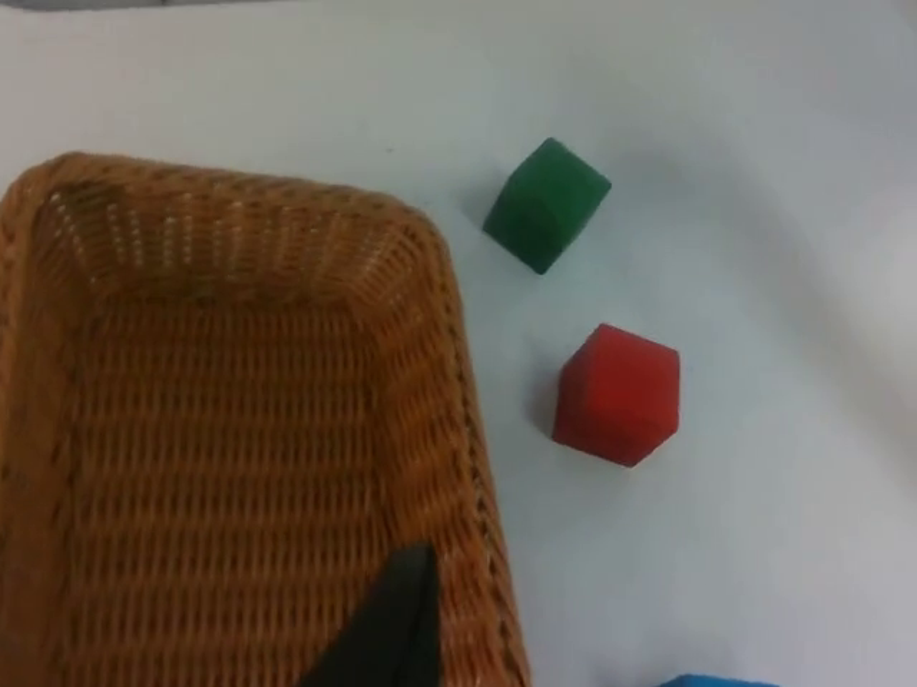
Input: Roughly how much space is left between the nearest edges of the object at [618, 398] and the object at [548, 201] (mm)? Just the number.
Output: 67
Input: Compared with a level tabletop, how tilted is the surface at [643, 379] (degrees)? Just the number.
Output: 1
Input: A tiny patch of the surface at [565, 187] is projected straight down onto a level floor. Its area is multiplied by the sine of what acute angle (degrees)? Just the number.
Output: 88
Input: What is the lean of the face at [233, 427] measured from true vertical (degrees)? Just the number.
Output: 89
